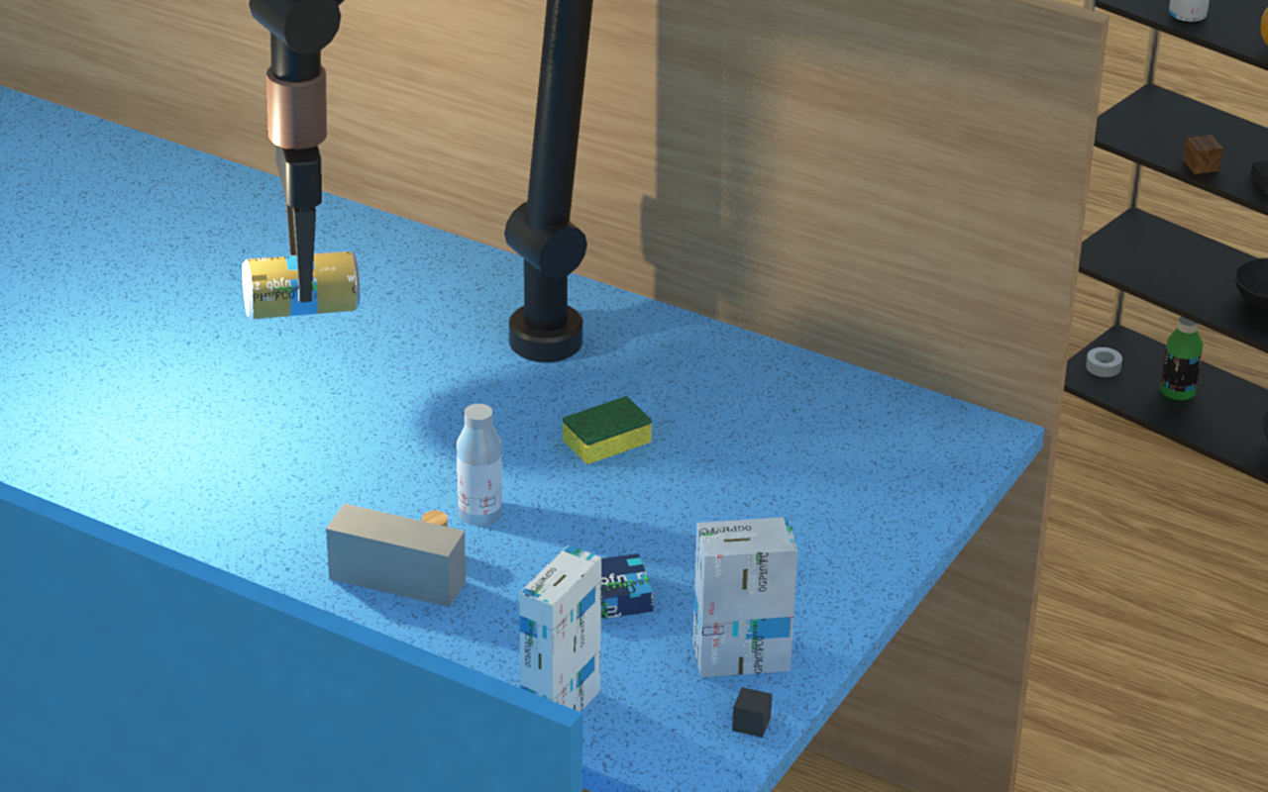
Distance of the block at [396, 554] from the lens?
around 3.02 m
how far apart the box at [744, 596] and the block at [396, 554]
around 0.38 m
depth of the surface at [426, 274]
around 3.57 m
